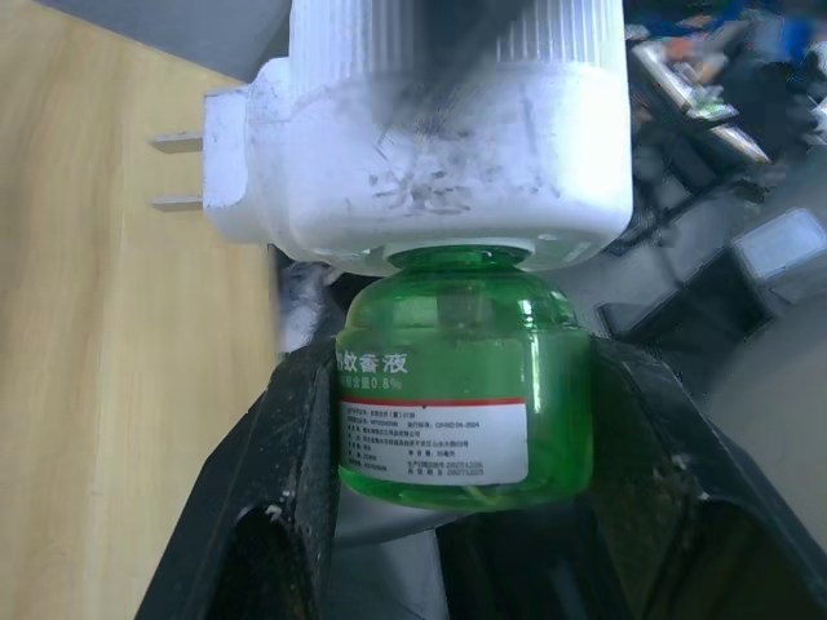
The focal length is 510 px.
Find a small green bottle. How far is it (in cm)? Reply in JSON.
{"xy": [463, 351], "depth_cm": 7.2}
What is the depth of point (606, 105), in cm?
6.8
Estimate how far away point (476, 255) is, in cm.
7.9
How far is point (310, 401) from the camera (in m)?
0.072
